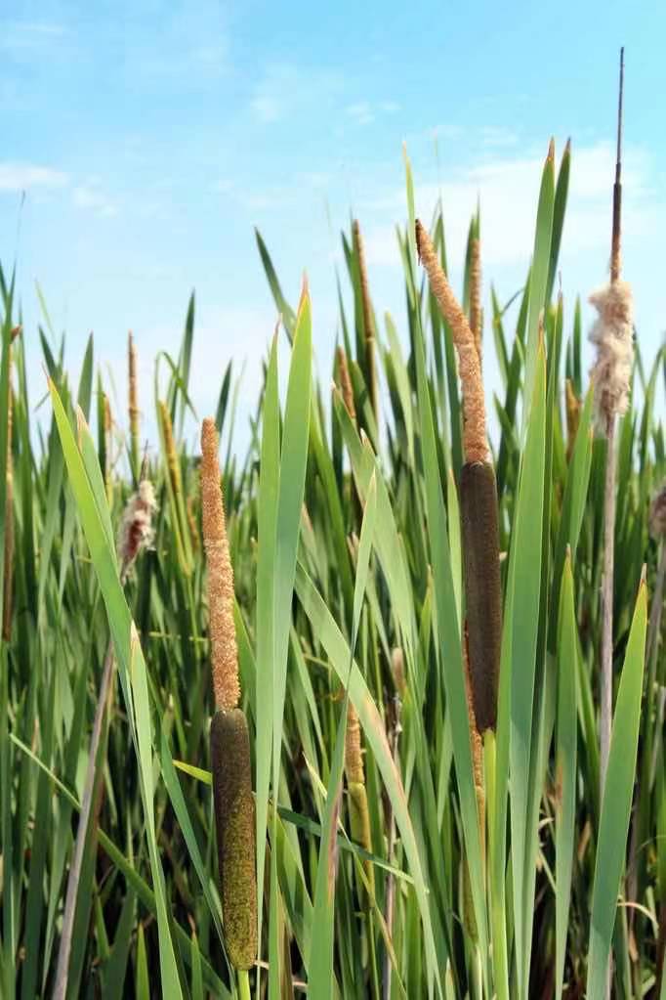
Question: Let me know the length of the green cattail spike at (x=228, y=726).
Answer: 0.315 metres or so.

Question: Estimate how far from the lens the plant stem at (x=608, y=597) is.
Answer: The depth is 1.299 metres.

